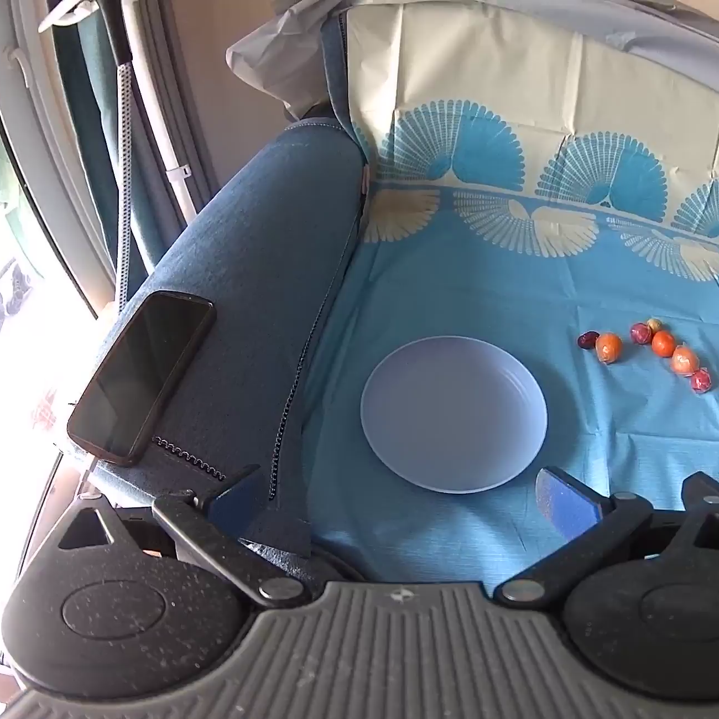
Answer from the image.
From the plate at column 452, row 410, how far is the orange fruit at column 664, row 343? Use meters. 0.314 m
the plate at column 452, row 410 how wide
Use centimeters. 19.6 cm
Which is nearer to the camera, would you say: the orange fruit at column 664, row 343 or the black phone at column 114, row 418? the black phone
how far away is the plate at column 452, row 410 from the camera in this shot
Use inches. 17.4 in
